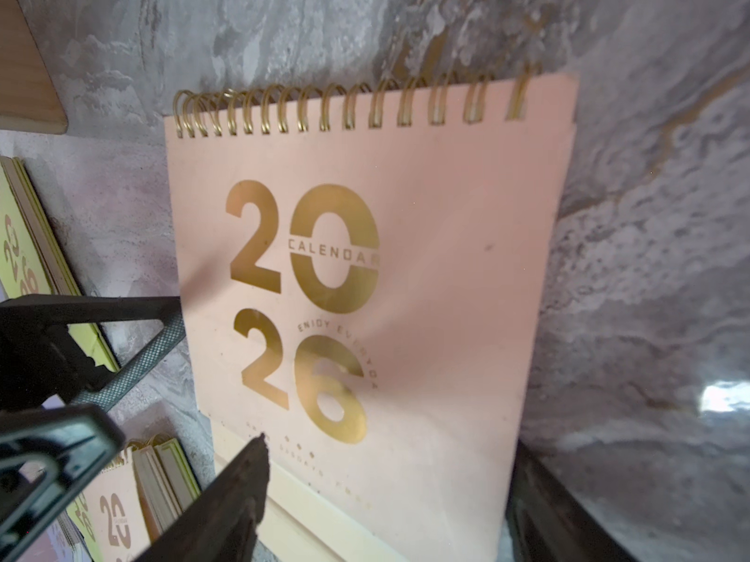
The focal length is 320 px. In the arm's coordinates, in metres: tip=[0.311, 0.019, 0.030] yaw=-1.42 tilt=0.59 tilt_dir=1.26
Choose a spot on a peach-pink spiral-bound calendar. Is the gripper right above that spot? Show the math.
Peach-pink spiral-bound calendar: at (364, 207)
Going straight down, the gripper lands at: (393, 439)
Offset right in the image ~ -0.010 m
Offset up in the image ~ 0.068 m
Image right, in the arm's axes = (cos(yaw), sin(yaw)) = (cos(-1.42), sin(-1.42)) = (0.150, -0.989)
Image up, in the arm's axes = (-sin(yaw), cos(yaw)) = (0.989, 0.150)
Move = offset right * image right + offset up * image up = -0.010 * (0.150, -0.989) + 0.068 * (0.989, 0.150) = (0.066, 0.020) m
Target = tip + move = (0.311, 0.019) + (0.066, 0.020) = (0.377, 0.039) m
Length of the move = sqrt(0.066**2 + 0.020**2) = 0.069 m
Lined up (within 0.02 m)? 0.069 >= 0.02, so no
